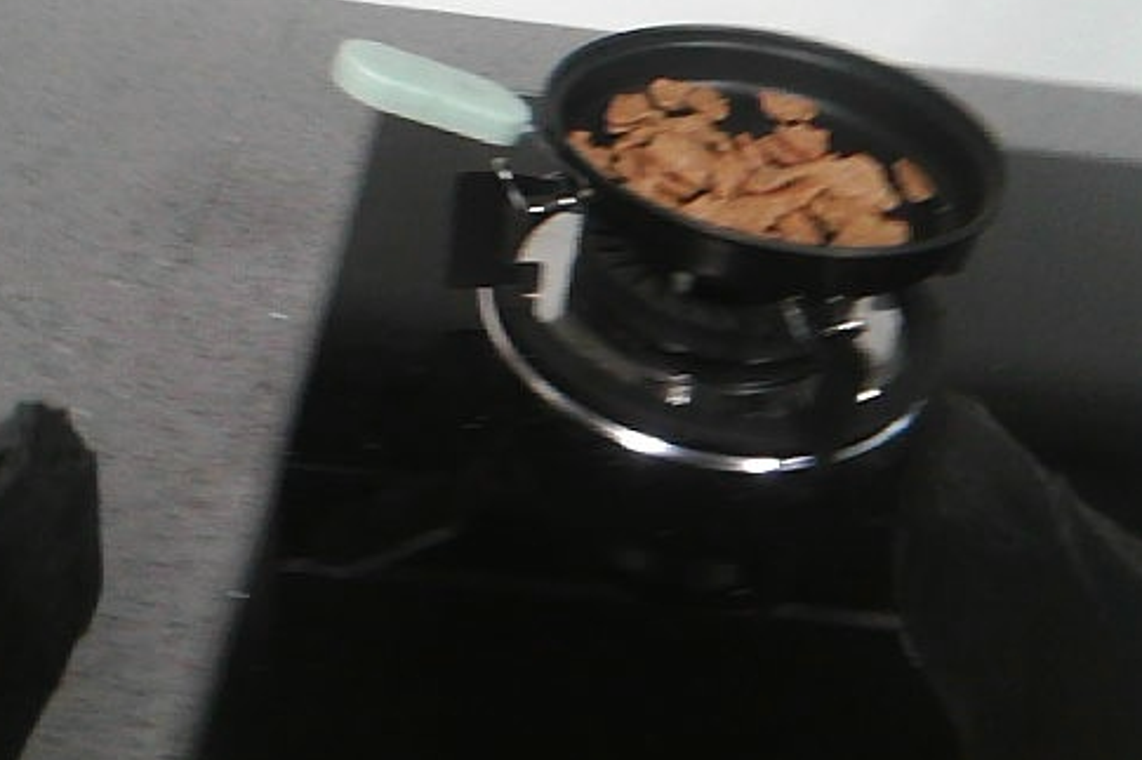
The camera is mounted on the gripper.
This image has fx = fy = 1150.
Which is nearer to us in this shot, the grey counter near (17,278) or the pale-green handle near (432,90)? pale-green handle
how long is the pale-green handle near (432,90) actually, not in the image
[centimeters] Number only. 6.4
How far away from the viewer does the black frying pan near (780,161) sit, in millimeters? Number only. 421
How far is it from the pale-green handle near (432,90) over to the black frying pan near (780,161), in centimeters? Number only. 14.2
